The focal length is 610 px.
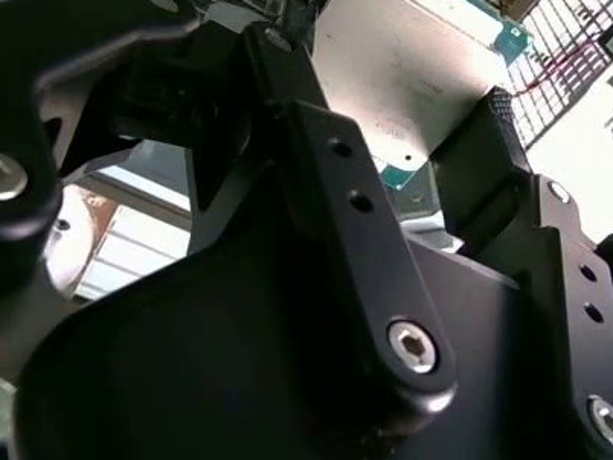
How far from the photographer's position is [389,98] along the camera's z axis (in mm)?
151

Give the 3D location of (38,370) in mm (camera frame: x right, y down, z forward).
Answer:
(-26, 14, 61)

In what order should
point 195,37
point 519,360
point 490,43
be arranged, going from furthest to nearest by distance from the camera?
point 490,43 → point 195,37 → point 519,360

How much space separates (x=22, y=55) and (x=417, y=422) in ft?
0.22

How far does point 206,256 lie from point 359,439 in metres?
0.03

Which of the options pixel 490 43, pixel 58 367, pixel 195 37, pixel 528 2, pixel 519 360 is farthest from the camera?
pixel 528 2

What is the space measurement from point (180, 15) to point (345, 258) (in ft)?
0.19

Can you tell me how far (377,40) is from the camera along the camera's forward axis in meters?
0.14

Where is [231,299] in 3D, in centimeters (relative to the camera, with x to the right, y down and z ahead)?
(-0.9, 0.8, 7.3)

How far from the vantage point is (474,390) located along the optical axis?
79 millimetres

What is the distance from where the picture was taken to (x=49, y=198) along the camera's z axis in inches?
2.68

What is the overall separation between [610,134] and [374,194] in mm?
405

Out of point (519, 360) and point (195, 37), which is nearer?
point (519, 360)

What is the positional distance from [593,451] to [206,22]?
0.10m

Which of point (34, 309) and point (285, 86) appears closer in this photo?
point (34, 309)

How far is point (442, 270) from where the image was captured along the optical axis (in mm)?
94

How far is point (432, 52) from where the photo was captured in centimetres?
14.4

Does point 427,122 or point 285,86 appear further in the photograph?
point 427,122

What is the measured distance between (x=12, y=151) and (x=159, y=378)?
0.102ft

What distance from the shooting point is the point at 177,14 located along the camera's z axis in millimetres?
106

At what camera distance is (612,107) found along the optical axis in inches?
8.86

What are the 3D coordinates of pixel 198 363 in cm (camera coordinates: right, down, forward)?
(-1.1, 1.4, 6.6)

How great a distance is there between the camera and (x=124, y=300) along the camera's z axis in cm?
6.8
